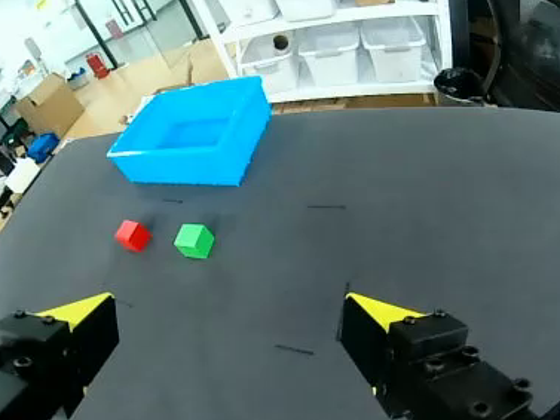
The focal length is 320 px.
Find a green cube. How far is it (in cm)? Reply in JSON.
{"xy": [195, 239], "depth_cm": 34.5}
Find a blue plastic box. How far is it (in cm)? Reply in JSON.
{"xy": [195, 135], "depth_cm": 54.2}
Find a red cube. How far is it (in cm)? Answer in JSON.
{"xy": [132, 235], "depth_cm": 39.4}
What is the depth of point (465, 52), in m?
1.12
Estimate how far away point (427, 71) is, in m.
1.28
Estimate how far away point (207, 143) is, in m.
0.51
